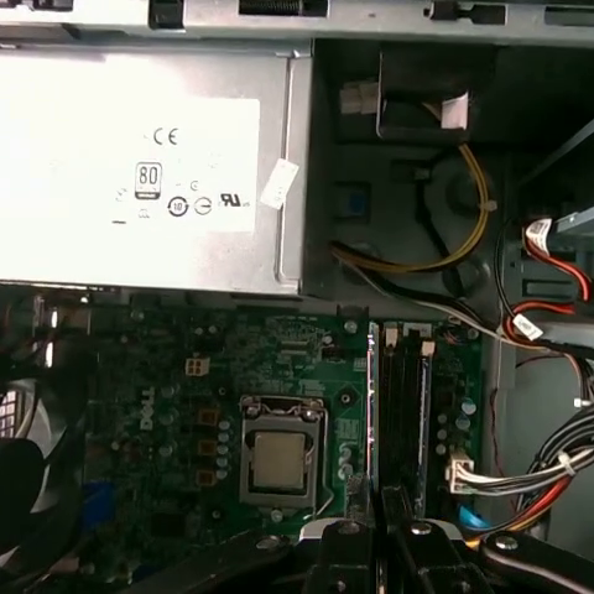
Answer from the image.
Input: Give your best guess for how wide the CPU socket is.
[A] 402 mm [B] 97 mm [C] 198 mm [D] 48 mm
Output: [D]
